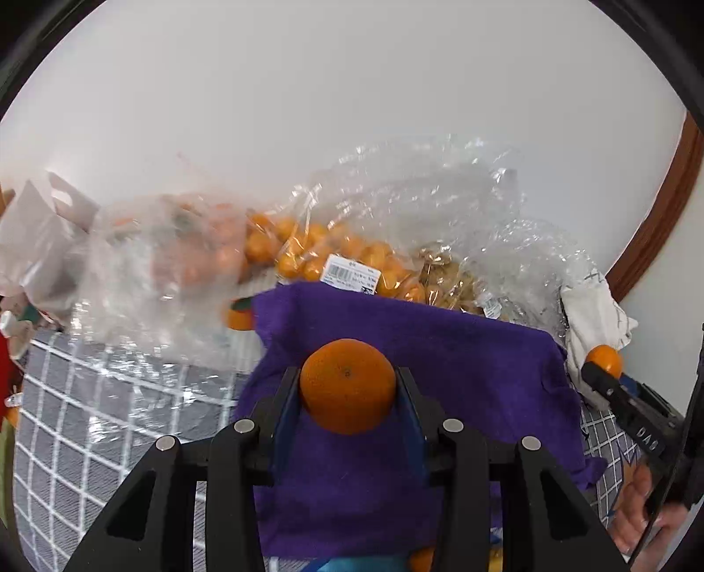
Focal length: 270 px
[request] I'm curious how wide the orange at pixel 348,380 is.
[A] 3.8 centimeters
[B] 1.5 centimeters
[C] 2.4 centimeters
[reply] A
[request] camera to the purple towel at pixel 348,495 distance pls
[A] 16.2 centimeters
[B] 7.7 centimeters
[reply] A
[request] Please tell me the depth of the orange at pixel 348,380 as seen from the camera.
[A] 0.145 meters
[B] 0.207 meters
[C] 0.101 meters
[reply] C
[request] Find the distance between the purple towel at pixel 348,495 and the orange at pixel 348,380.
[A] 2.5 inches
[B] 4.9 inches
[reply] B
